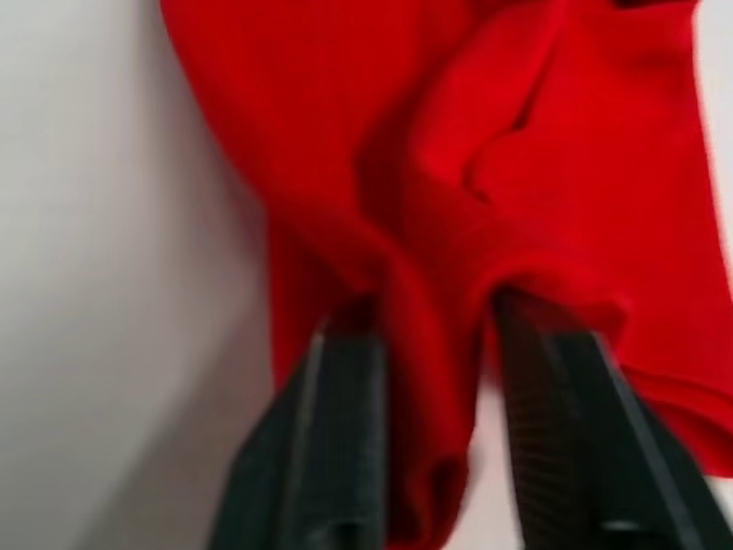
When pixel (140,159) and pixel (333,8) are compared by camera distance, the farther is pixel (333,8).
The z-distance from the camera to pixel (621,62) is 7.3 in.
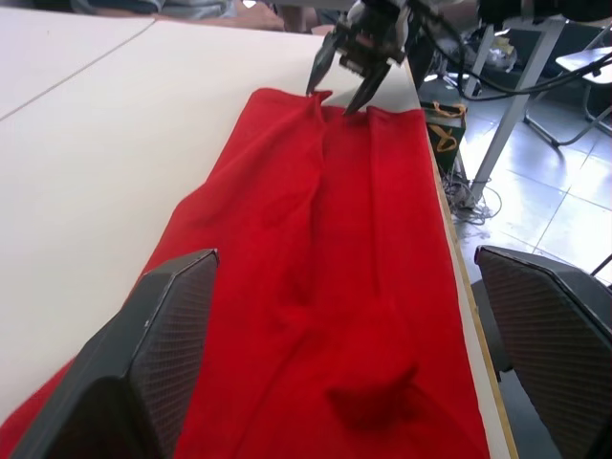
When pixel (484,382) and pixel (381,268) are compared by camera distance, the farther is pixel (381,268).
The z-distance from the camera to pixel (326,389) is 6.3 in.
